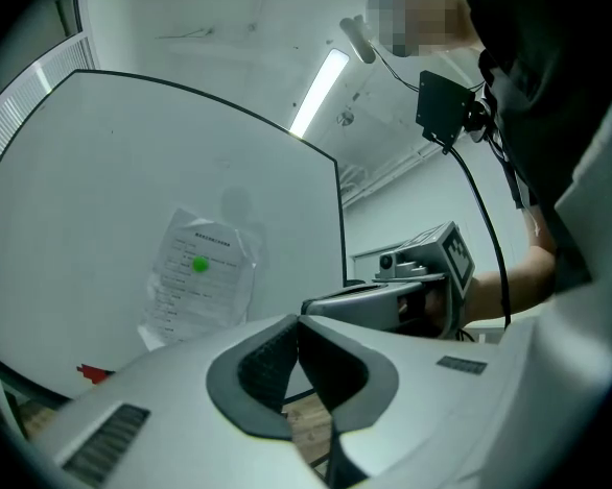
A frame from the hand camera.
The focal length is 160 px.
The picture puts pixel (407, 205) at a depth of 244 centimeters.
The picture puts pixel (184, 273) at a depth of 25 centimeters.
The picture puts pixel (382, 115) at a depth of 193 centimeters.
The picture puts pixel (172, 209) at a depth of 25 centimeters.
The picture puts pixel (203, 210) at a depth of 29 centimeters.
